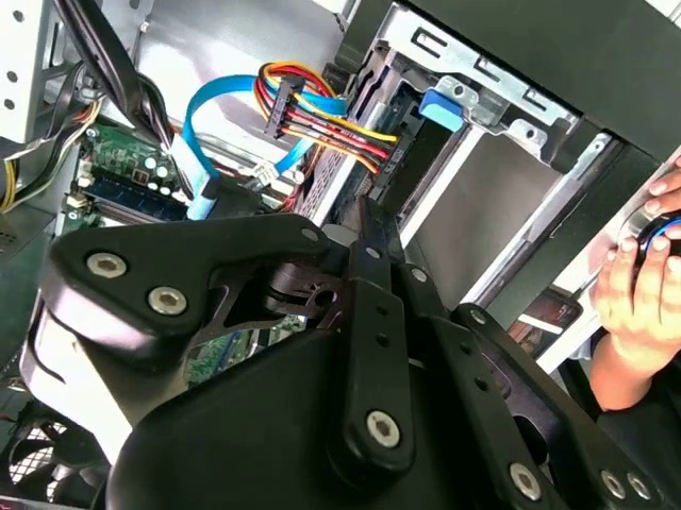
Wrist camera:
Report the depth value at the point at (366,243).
5.0 inches.
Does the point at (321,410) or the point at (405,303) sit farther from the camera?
The point at (405,303).
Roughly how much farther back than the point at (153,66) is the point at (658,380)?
10.2 inches.
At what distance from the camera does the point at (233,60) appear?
11.4 inches.
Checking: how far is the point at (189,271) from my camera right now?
3.1 inches.
